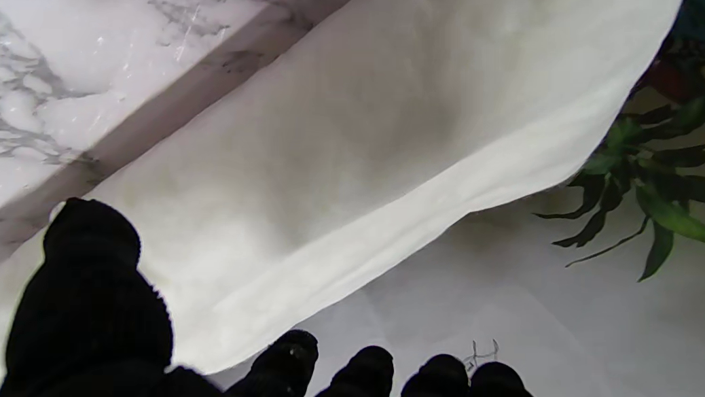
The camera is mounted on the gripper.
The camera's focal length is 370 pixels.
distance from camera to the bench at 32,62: 5.5 in.
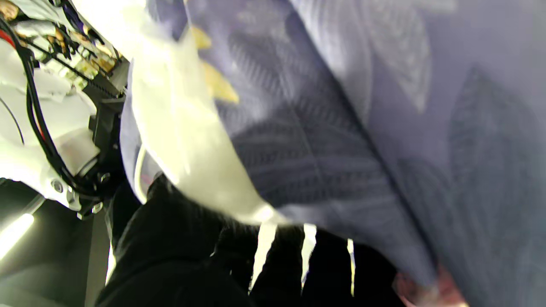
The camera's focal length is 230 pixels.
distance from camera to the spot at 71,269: 109.8 in.
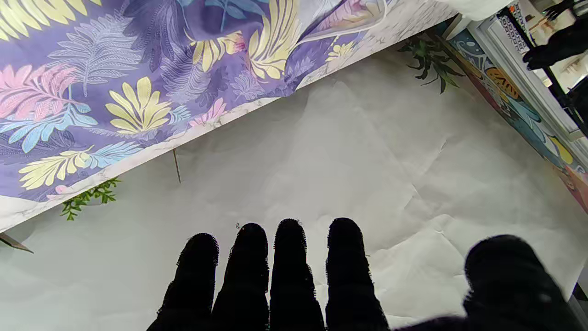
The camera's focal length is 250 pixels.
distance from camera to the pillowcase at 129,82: 10.0 in.
